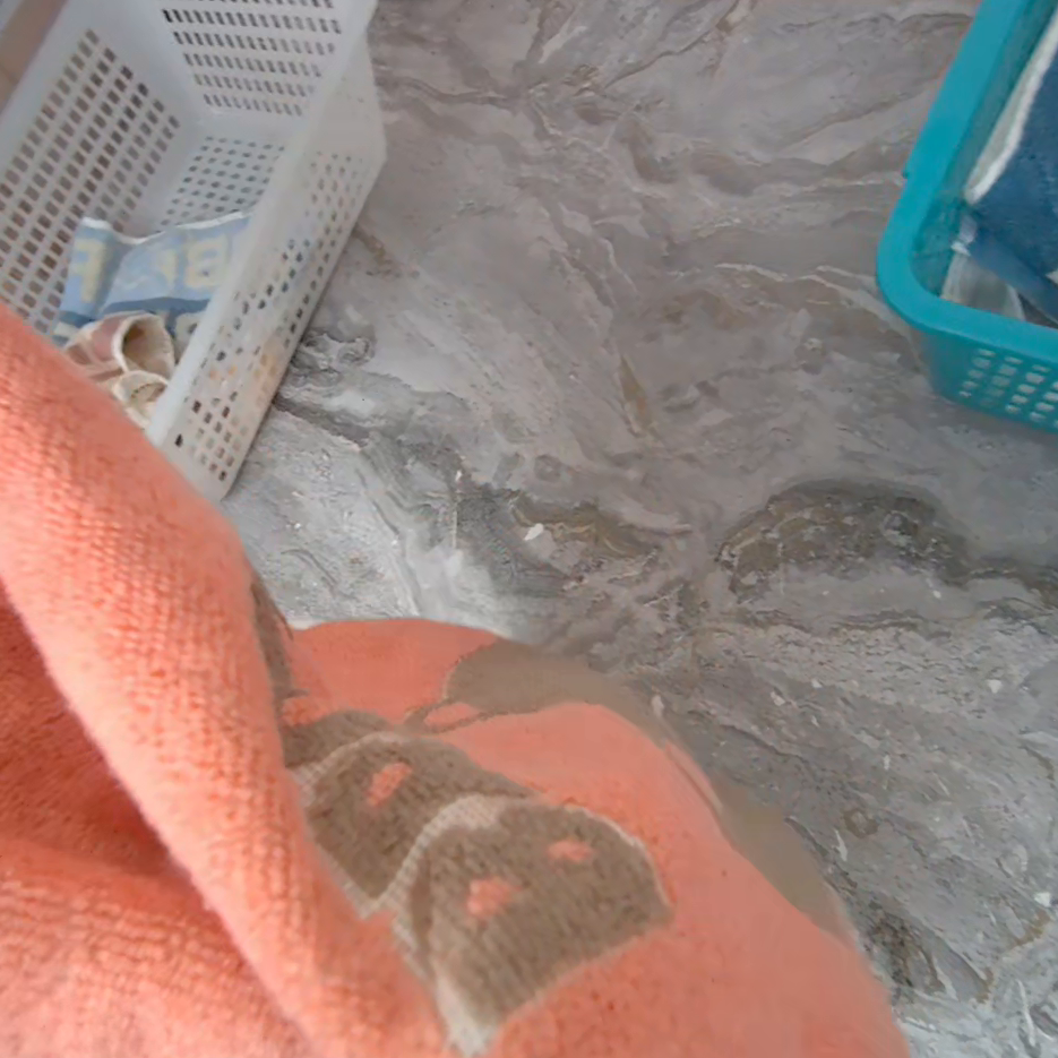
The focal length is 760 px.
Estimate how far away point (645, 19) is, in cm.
51.3
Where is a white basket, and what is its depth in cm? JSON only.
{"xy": [192, 103], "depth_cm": 59.6}
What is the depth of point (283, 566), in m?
0.482
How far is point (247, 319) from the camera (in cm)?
45.2
